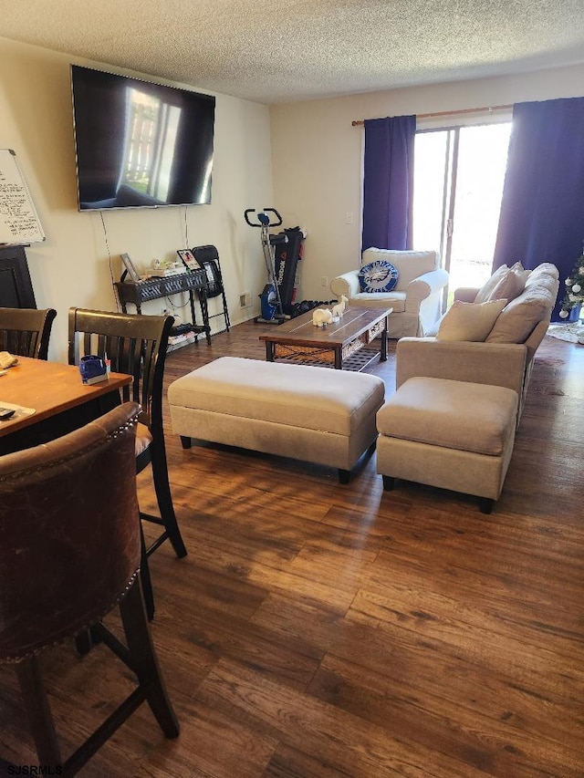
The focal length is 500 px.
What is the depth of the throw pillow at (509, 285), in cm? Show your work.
Edges: (518, 263), (488, 301)
Actual size ≈ 30.1 cm
Apparent size = √((518 - 488)² + (301 - 263)²) = 48 px
Distance = focal length · actual size / apparent size = 500 · 30.1 / 48 = 313.5 cm
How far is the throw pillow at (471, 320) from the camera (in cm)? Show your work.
Edges: (436, 338), (506, 301)
Actual size ≈ 43.8 cm
Apparent size = √((506 - 436)² + (338 - 301)²) = 79 px
Distance = focal length · actual size / apparent size = 500 · 43.8 / 79 = 277.2 cm
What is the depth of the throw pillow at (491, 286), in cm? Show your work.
Edges: (505, 264), (477, 303)
Actual size ≈ 36.5 cm
Apparent size = √((505 - 477)² + (303 - 264)²) = 48 px
Distance = focal length · actual size / apparent size = 500 · 36.5 / 48 = 380.2 cm
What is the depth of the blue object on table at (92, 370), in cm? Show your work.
Edges: (79, 369), (109, 369)
Actual size ≈ 9.3 cm
Apparent size = 109 - 79 = 30 px
Distance = focal length · actual size / apparent size = 500 · 9.3 / 30 = 155.0 cm
